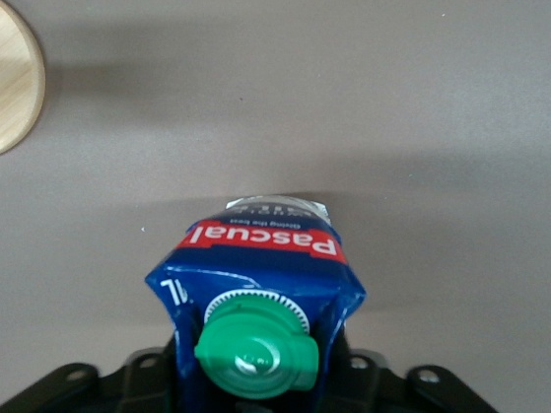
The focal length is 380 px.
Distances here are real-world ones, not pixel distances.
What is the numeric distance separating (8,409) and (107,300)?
22.0 centimetres

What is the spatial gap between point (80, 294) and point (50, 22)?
20.4 cm

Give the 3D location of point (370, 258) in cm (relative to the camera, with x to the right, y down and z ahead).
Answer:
(7.5, 4.1, 30.2)

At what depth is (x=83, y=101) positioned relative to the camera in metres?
0.28

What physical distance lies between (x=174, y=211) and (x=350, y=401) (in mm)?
228

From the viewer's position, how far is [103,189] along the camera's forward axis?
11.50 inches

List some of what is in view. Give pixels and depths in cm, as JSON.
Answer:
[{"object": "milk", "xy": [263, 254], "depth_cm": 11.7}]

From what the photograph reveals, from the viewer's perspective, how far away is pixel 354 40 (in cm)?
27.7

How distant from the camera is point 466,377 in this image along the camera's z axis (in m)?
0.32

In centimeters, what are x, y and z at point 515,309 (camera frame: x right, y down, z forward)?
(19.8, 8.5, 30.9)

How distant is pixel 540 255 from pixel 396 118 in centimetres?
16.4

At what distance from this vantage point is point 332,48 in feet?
0.91

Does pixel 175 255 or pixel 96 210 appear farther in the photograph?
pixel 96 210

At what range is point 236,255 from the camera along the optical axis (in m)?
0.12

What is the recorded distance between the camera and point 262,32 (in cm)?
27.6

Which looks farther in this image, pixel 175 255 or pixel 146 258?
pixel 146 258

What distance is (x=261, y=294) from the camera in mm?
109

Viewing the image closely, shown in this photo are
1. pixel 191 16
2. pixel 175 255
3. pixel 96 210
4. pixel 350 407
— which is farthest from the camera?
pixel 96 210
